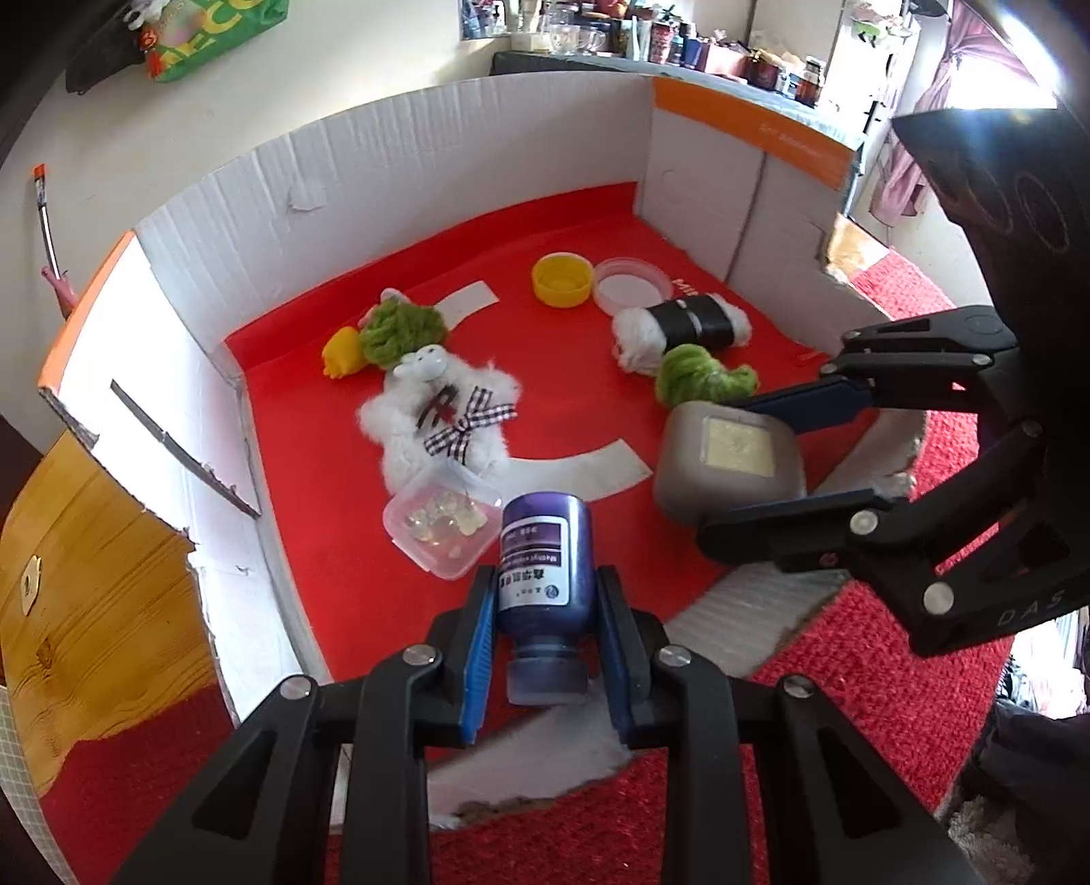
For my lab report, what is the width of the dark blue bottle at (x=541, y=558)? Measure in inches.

roughly 1.0 inches

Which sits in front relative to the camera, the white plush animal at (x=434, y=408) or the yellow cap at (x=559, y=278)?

the white plush animal

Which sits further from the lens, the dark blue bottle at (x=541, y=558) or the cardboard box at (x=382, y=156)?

the cardboard box

